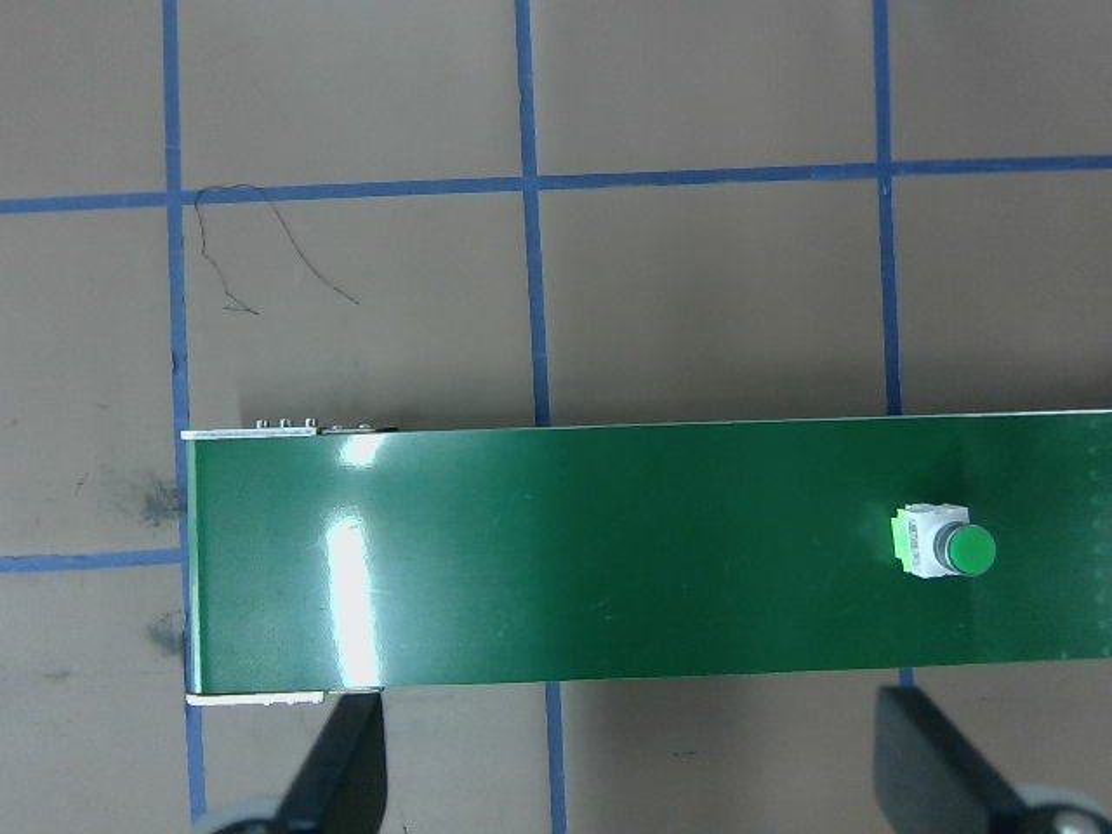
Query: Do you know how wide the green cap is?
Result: Roughly 26 mm.
